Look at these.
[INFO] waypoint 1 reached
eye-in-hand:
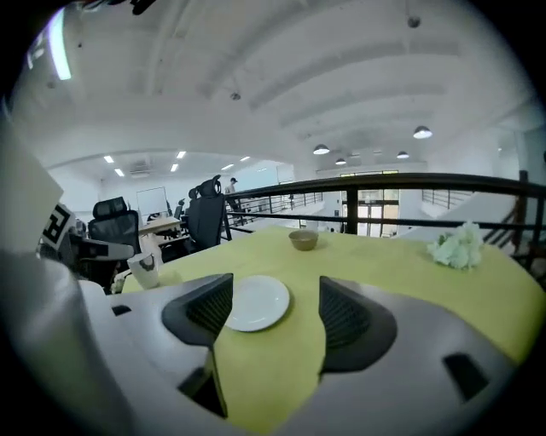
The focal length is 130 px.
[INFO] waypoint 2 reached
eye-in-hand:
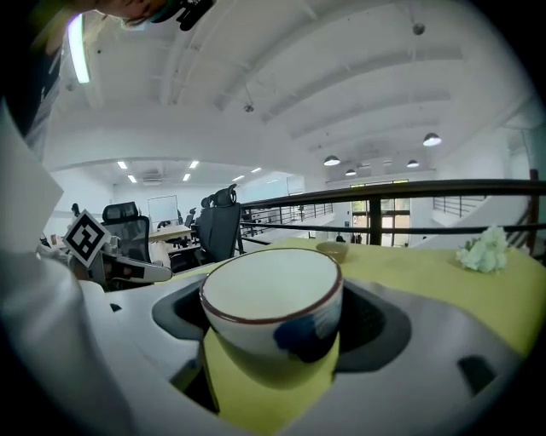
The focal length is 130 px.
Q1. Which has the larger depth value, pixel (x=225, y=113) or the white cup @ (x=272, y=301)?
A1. Between the white cup @ (x=272, y=301) and pixel (x=225, y=113), the one that lies farther from the camera is pixel (x=225, y=113).

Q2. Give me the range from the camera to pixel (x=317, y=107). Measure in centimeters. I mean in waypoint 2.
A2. The distance between the lens and pixel (x=317, y=107) is 284 centimetres.

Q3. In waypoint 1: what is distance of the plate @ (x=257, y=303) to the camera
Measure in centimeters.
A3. The camera's distance to the plate @ (x=257, y=303) comes out to 23 centimetres.

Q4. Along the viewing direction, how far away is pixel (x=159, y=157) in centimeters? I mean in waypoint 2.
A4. Pixel (x=159, y=157) has a depth from the camera of 192 centimetres.

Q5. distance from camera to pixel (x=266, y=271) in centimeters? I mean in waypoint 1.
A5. Pixel (x=266, y=271) sits 34 centimetres from the camera.

